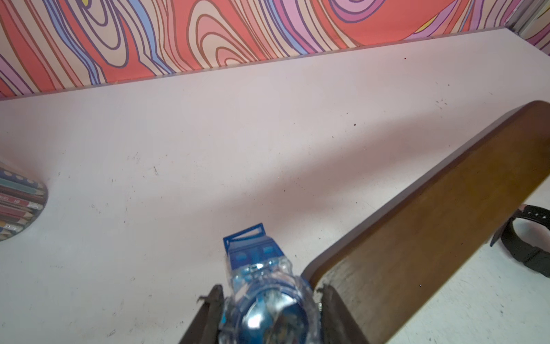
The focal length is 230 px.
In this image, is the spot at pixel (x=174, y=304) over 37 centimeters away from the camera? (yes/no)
no
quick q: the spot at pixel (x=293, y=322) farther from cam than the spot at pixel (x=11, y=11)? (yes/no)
no
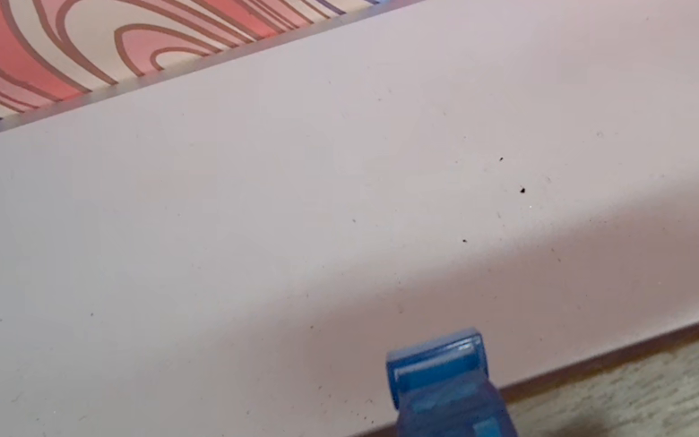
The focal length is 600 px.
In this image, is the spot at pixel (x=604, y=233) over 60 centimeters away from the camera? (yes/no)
no
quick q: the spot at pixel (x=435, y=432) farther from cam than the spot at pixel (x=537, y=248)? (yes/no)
no
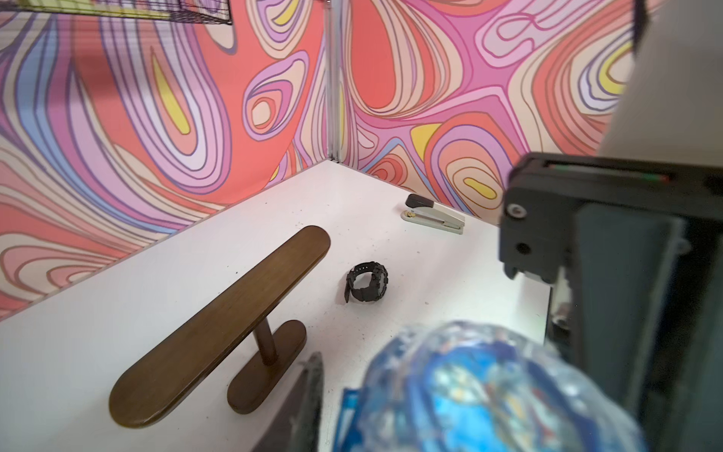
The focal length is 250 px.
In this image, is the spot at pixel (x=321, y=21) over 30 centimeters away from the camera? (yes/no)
yes
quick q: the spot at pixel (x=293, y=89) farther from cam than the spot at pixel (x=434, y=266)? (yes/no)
yes
